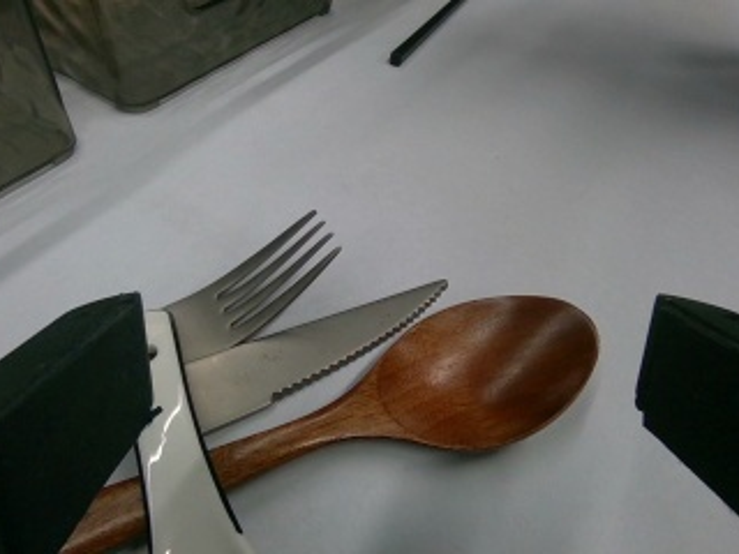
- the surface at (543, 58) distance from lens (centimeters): 29
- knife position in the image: (322, 352)
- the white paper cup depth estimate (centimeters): Not in the image
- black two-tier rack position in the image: No black two-tier rack in view
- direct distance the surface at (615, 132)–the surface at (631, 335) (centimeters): 13
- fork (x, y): (252, 287)
